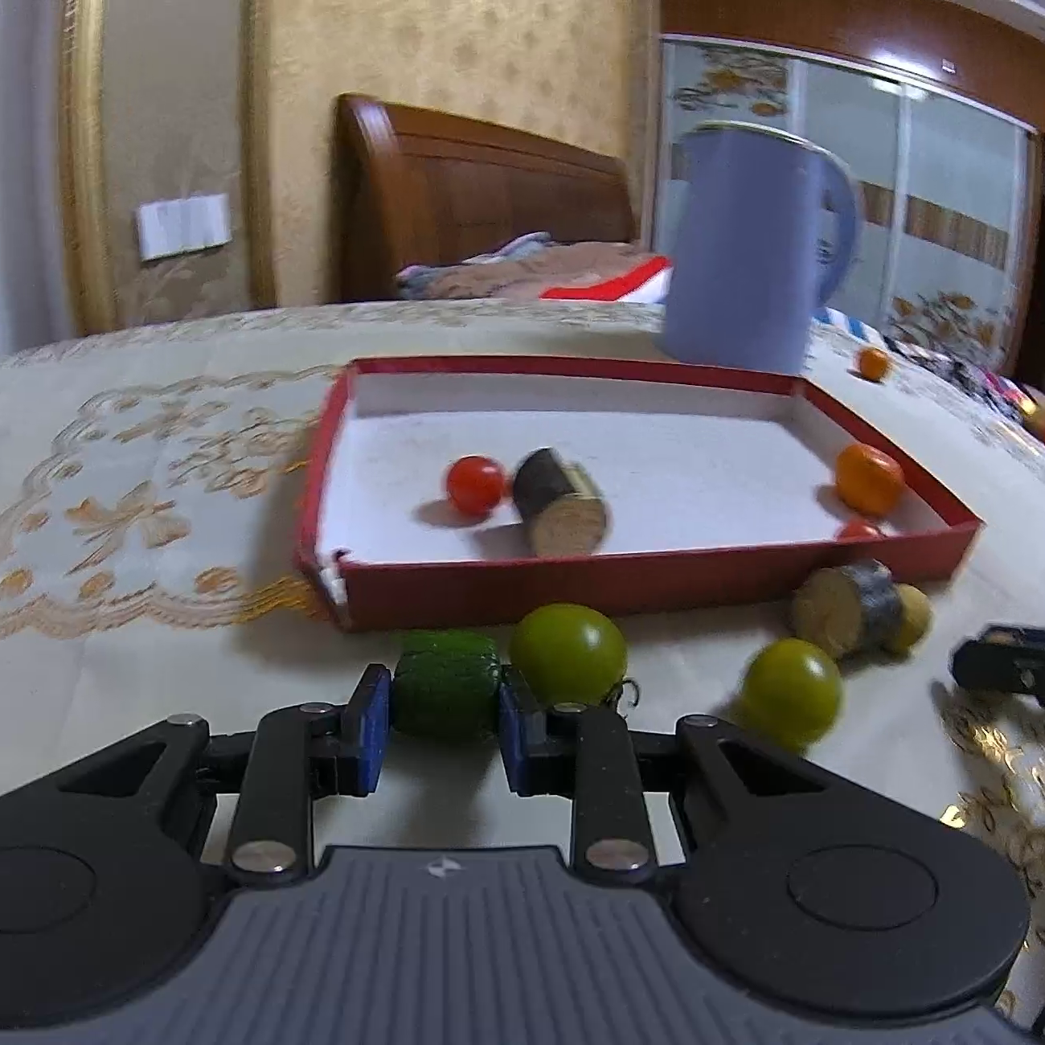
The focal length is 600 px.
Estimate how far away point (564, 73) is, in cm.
173.5
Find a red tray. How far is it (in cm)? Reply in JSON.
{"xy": [649, 583], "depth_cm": 19.9}
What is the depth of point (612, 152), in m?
2.272
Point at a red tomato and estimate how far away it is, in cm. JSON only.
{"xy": [473, 485], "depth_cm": 25.2}
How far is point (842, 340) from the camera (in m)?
0.683
